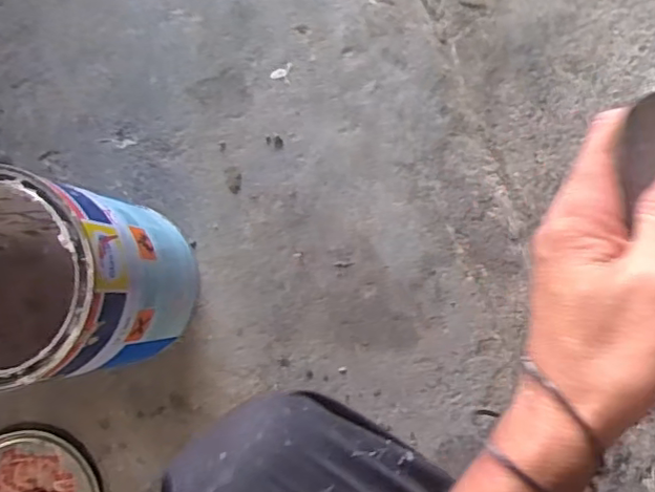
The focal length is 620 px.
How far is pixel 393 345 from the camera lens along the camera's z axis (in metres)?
0.620

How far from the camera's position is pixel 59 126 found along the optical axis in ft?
2.285

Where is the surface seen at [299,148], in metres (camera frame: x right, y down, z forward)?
(-0.027, -0.100, 0.651)

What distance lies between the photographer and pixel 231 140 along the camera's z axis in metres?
0.662

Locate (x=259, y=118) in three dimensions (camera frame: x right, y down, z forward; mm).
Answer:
(-68, -132, 659)

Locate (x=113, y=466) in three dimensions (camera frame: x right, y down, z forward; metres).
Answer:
(-0.223, 0.234, 0.660)

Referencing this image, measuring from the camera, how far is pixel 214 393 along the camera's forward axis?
652mm

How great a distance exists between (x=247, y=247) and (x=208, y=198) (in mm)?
66

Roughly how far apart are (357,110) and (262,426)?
1.304ft

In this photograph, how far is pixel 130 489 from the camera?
2.142 feet

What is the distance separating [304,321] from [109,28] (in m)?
0.370

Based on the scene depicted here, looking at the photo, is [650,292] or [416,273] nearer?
[650,292]

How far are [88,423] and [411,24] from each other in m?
0.541

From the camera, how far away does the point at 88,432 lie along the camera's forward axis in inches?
26.00

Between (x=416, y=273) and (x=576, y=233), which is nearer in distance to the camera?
(x=576, y=233)

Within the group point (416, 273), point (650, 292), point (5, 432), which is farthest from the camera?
point (5, 432)

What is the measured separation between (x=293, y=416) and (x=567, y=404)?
153mm

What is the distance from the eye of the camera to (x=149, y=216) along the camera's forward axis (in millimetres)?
602

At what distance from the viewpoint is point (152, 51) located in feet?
2.209

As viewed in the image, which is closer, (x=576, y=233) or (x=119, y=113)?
(x=576, y=233)

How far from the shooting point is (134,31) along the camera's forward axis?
679mm

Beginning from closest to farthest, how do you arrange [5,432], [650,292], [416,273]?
[650,292], [416,273], [5,432]

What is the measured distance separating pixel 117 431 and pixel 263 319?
0.197 metres
